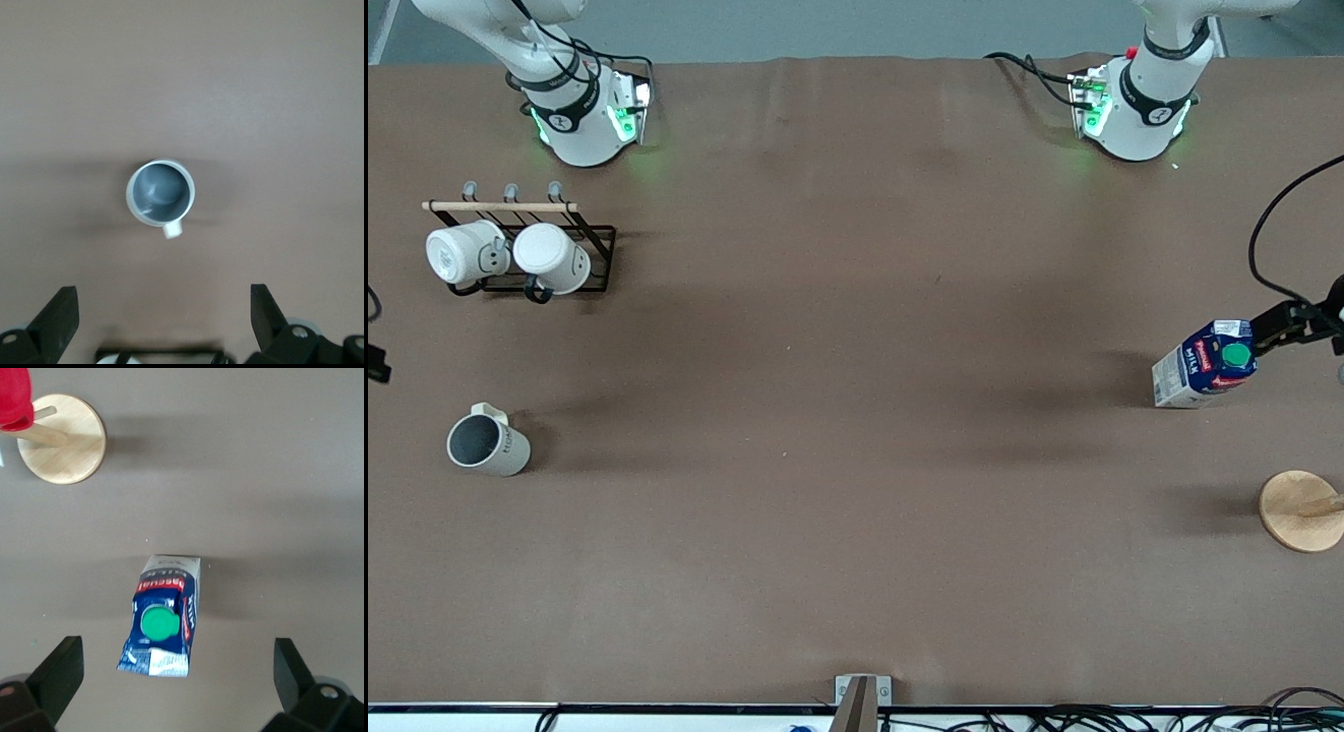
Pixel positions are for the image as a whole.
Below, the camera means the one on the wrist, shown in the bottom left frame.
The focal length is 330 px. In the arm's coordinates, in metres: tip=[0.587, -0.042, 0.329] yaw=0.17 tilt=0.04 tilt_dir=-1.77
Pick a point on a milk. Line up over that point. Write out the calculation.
Milk: at (166, 609)
Going straight down, the gripper lands at: (195, 547)
Offset right in the image ~ -0.023 m
Offset up in the image ~ -0.028 m
Image right, in the arm's axes = (cos(yaw), sin(yaw)) = (cos(0.17), sin(0.17)) = (0.986, 0.169)
Image up, in the arm's axes = (-sin(yaw), cos(yaw)) = (-0.169, 0.986)
Move = offset right * image right + offset up * image up = -0.023 * (0.986, 0.169) + (-0.028) * (-0.169, 0.986) = (-0.018, -0.031) m
Goal = tip + move = (0.587, -0.042) + (-0.018, -0.031) = (0.569, -0.073) m
Distance to move = sqrt((-0.018)**2 + (-0.031)**2) = 0.036 m
Already lined up (within 0.02 m)? 0.036 >= 0.02, so no
